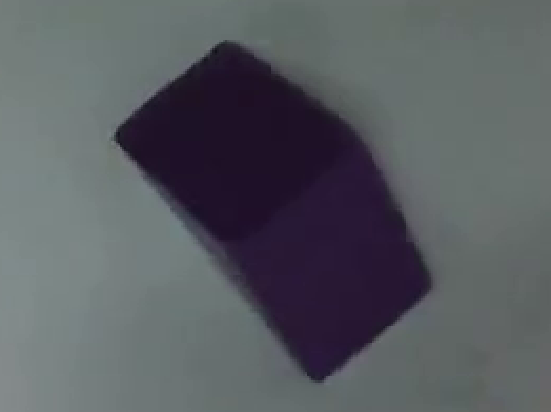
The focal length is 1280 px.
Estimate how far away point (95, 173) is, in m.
0.229
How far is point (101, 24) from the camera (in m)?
0.233
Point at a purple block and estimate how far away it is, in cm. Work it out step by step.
Pixel: (268, 175)
Opposite edges: (184, 74), (389, 324)
Apparent size = √((389 - 184)² + (324 - 74)²) = 323 px
Real size ≈ 5.9 cm
Depth = focal length · real size / apparent size = 1280 · 5.9 / 323 = 23.4 cm
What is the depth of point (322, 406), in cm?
22.7
